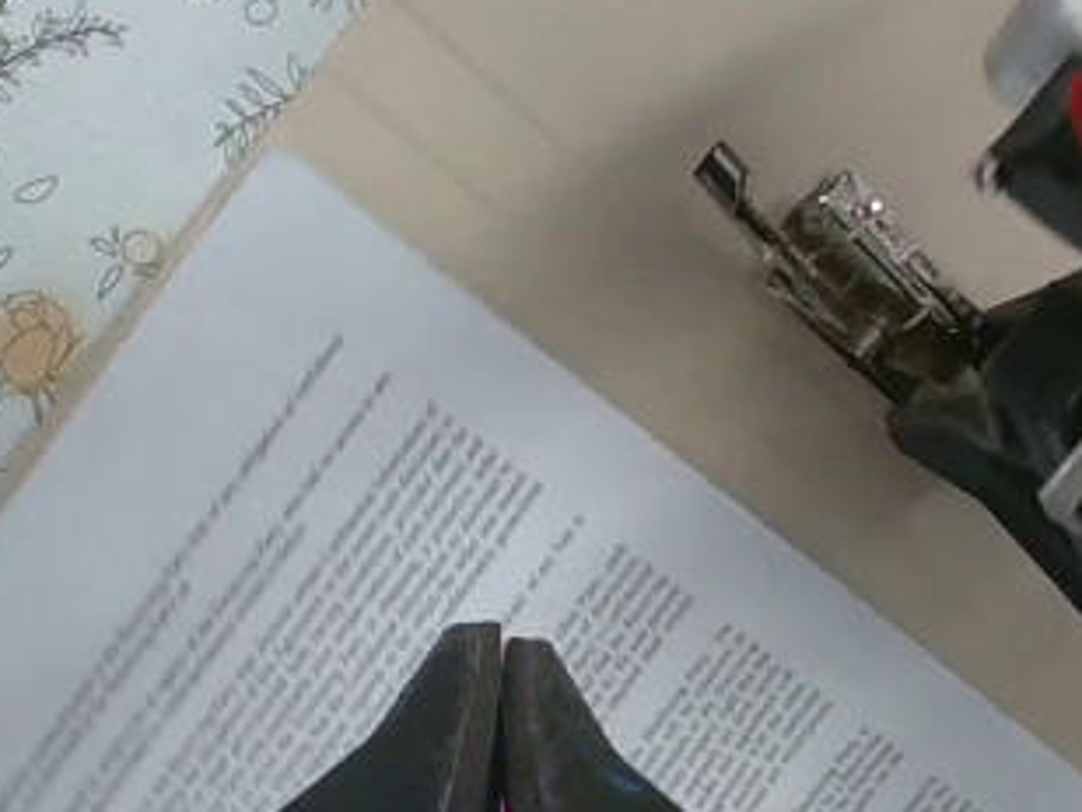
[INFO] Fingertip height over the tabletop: 16.0 cm
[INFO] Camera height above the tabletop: 30.0 cm
